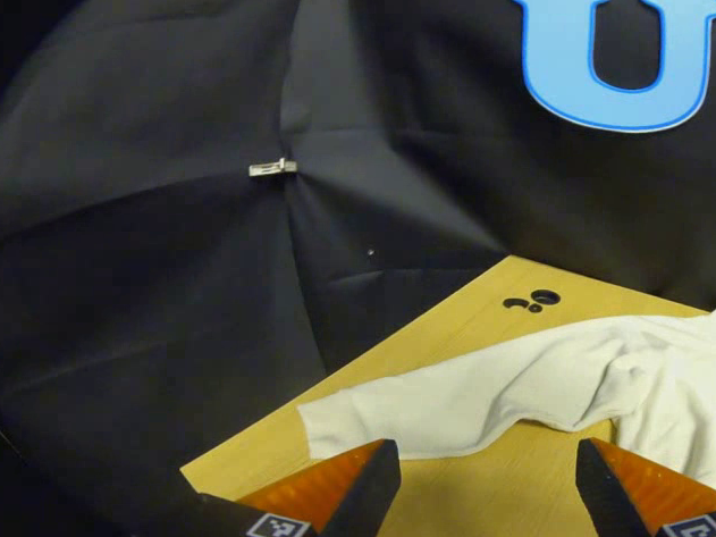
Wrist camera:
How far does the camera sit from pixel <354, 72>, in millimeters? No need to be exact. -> 702
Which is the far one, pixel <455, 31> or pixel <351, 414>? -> pixel <455, 31>
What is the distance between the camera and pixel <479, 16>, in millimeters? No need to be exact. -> 476
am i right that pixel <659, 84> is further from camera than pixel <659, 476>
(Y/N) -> Y.
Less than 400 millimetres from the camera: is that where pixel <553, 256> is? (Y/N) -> N.
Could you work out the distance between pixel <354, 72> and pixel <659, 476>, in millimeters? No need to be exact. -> 858
